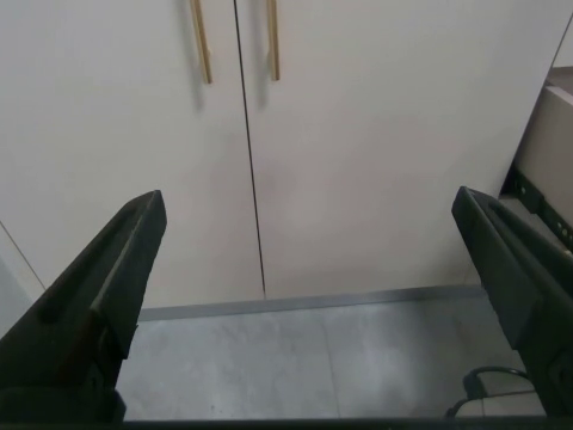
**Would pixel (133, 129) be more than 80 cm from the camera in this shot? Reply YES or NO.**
NO

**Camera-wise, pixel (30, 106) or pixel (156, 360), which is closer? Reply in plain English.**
Between pixel (30, 106) and pixel (156, 360), the one that comes first in depth is pixel (30, 106).

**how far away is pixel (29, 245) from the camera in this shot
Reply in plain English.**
Pixel (29, 245) sits 61.7 cm from the camera.

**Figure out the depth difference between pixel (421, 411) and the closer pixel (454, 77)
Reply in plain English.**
The camera's distance to pixel (421, 411) is greater than its distance to pixel (454, 77) by 20.7 cm.

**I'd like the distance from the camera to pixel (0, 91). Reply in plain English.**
Along the camera's viewing axis, pixel (0, 91) is 45.9 cm out.

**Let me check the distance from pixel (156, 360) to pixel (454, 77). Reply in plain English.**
Taking depth into account, pixel (156, 360) and pixel (454, 77) are 76.0 cm apart.

